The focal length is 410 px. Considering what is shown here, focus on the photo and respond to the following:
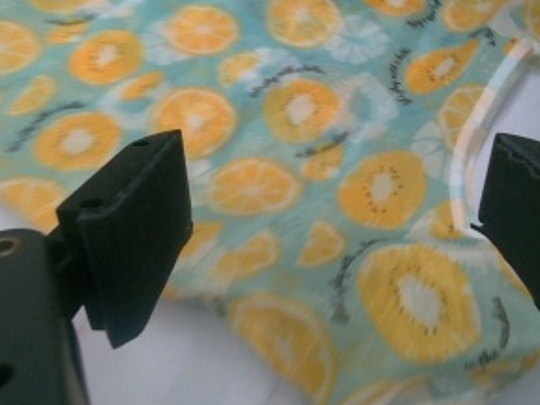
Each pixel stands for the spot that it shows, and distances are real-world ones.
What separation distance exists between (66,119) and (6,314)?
21.4cm

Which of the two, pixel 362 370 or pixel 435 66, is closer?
pixel 362 370

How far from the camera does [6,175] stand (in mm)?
224

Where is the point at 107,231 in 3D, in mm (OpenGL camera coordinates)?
(-29, -5, -76)

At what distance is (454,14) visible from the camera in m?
0.266

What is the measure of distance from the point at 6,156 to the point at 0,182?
0.060 feet

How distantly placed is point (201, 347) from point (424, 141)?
0.483ft

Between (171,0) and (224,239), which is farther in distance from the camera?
(171,0)

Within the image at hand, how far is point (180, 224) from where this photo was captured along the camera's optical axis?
4.13 inches

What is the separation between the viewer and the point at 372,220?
192 mm

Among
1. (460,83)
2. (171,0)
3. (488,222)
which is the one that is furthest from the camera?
(171,0)

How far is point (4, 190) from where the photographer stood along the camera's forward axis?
21.8 centimetres

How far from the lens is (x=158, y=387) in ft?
0.599

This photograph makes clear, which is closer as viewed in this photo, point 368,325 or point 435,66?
point 368,325

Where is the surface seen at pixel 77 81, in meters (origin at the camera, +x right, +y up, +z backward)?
(-0.119, 0.075, -0.263)

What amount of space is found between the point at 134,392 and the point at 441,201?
0.534ft

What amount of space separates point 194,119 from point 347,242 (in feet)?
0.394

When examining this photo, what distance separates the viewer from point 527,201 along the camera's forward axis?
0.084m

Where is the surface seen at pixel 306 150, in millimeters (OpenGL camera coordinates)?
(21, 29, -227)

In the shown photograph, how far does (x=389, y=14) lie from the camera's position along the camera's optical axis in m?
0.272

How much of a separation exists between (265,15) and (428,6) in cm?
11.5

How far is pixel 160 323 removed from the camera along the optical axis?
195mm

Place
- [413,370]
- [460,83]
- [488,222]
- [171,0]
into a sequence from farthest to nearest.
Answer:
[171,0]
[460,83]
[413,370]
[488,222]
